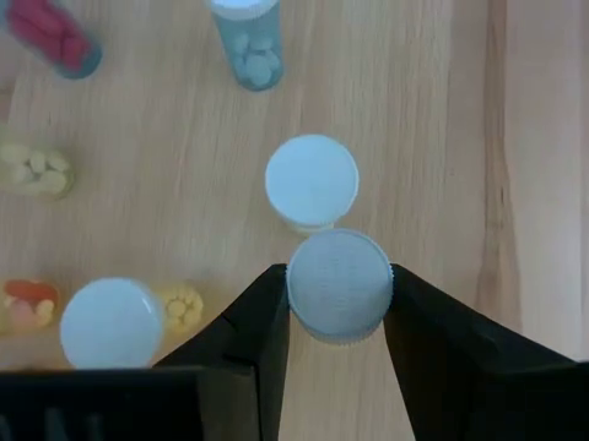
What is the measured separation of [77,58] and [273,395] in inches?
6.44

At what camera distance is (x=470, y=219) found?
0.697 feet

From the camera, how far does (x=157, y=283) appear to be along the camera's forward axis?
0.168 meters

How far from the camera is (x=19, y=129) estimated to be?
17.7 cm

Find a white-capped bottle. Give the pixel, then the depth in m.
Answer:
[339,284], 0.095 m

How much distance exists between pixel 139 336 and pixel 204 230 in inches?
2.75

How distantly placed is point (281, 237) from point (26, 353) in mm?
115

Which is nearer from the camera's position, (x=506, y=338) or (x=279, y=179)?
(x=506, y=338)

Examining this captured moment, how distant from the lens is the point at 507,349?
0.208 ft

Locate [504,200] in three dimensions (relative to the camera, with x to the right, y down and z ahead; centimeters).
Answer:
(11.5, -1.1, 21.4)

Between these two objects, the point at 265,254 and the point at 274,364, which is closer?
the point at 274,364

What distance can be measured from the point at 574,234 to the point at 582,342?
5.7 cm

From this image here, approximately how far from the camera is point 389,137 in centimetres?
17.4

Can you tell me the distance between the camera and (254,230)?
170 mm

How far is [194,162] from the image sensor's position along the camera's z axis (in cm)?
17.4

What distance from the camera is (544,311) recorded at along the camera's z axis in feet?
0.673

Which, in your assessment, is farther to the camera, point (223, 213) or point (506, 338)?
point (223, 213)

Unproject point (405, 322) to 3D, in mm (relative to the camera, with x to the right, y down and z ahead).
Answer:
(25, 23, 90)
